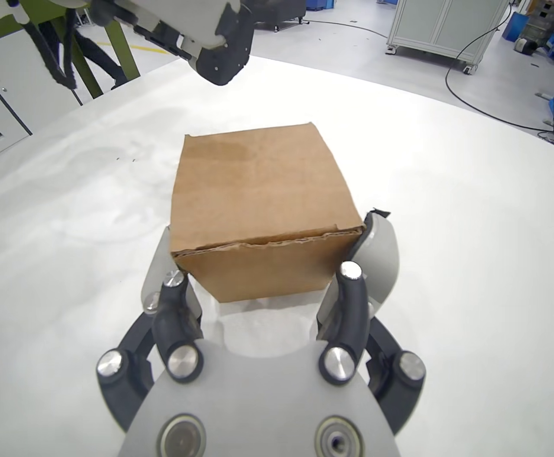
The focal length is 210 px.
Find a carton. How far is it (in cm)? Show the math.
Position in the image: (259, 190)
Edge pixels: (170, 222), (354, 203)
Span in the image = sqrt((354 - 170)^2 + (222 - 203)^2) = 185 px
Real span: about 7.9 cm
Depth = focal length * real span / span in the image = 210 * 7.9 / 185 = 9.0 cm
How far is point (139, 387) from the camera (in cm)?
6.5
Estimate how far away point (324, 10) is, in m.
3.769
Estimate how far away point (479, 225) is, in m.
0.177
